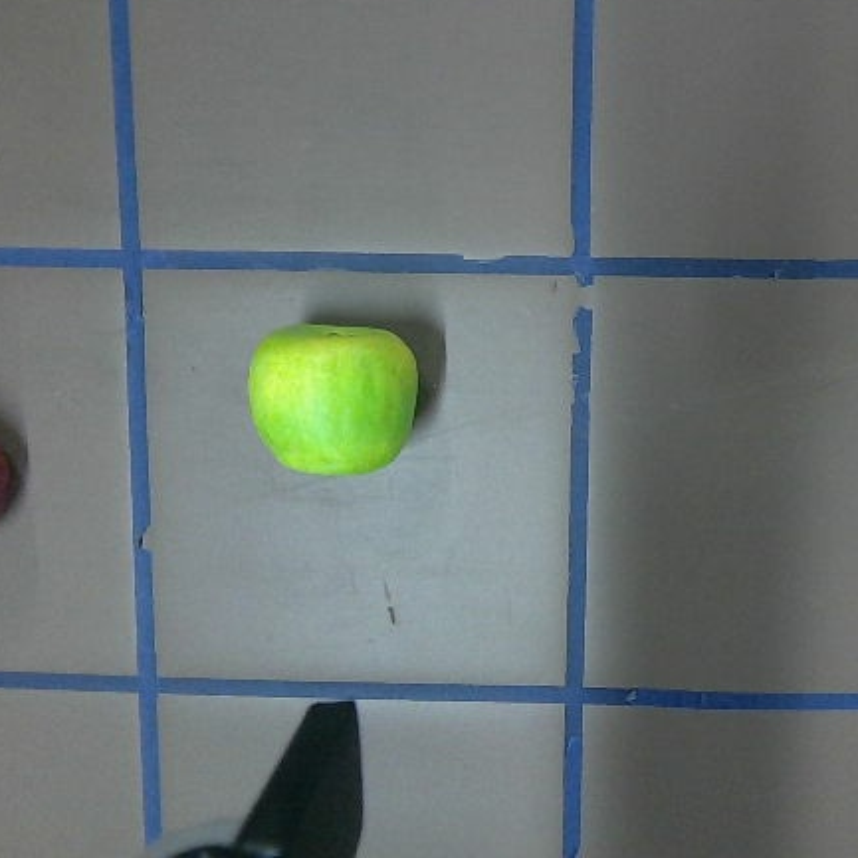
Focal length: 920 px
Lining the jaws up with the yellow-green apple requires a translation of 120 millimeters to the left and 21 millimeters up.
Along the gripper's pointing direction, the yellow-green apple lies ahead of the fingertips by 264 millimeters.
